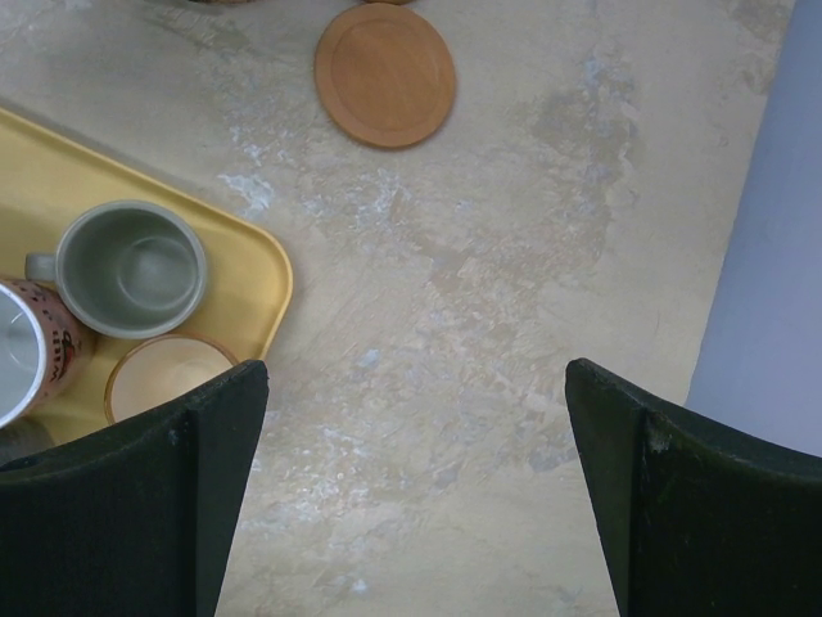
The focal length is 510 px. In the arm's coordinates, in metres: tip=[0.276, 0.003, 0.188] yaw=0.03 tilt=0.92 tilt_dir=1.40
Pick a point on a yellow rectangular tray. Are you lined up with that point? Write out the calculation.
Yellow rectangular tray: pixel (245, 252)
Spot straight below the gripper: (350, 340)
Error right in the image ≈ -0.062 m
Error up in the image ≈ 0.054 m
Image right, in the arm's axes = (cos(yaw), sin(yaw)) = (cos(0.03), sin(0.03)) = (1.000, 0.030)
Image up, in the arm's axes = (-sin(yaw), cos(yaw)) = (-0.030, 1.000)
Move = error right · image right + error up · image up = -0.062 · (1.000, 0.030) + 0.054 · (-0.030, 1.000) = (-0.064, 0.052) m
Goal = tip + move = (0.276, 0.003) + (-0.064, 0.052) = (0.212, 0.055) m
Distance to move = √((-0.064)² + 0.052²) = 0.082 m
Lined up (within 0.02 m)? 0.082 ≥ 0.02, so no
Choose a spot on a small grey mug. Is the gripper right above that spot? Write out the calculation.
Small grey mug: pixel (129, 271)
Spot straight below the gripper: (350, 340)
Error right in the image ≈ -0.124 m
Error up in the image ≈ 0.042 m
Image right, in the arm's axes = (cos(yaw), sin(yaw)) = (cos(0.03), sin(0.03)) = (1.000, 0.030)
Image up, in the arm's axes = (-sin(yaw), cos(yaw)) = (-0.030, 1.000)
Move = error right · image right + error up · image up = -0.124 · (1.000, 0.030) + 0.042 · (-0.030, 1.000) = (-0.125, 0.038) m
Goal = tip + move = (0.276, 0.003) + (-0.125, 0.038) = (0.151, 0.041) m
Distance to move = √((-0.125)² + 0.038²) = 0.131 m
Lined up (within 0.02 m)? 0.131 ≥ 0.02, so no
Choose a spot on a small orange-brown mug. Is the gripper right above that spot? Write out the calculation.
Small orange-brown mug: pixel (166, 375)
Spot straight below the gripper: (350, 340)
Error right in the image ≈ -0.095 m
Error up in the image ≈ -0.013 m
Image right, in the arm's axes = (cos(yaw), sin(yaw)) = (cos(0.03), sin(0.03)) = (1.000, 0.030)
Image up, in the arm's axes = (-sin(yaw), cos(yaw)) = (-0.030, 1.000)
Move = error right · image right + error up · image up = -0.095 · (1.000, 0.030) + (-0.013) · (-0.030, 1.000) = (-0.095, -0.016) m
Goal = tip + move = (0.276, 0.003) + (-0.095, -0.016) = (0.181, -0.013) m
Distance to move = √((-0.095)² + (-0.016)²) = 0.096 m
Lined up (within 0.02 m)? 0.096 ≥ 0.02, so no
